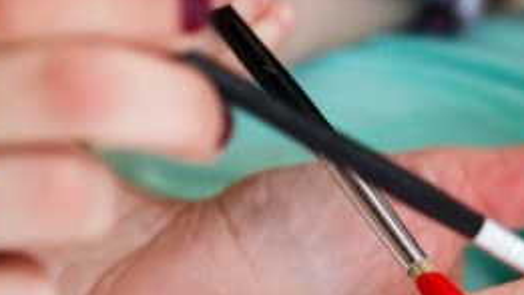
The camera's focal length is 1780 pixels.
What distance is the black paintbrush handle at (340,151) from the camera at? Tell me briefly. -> The camera is separated from the black paintbrush handle at (340,151) by 36.6cm.
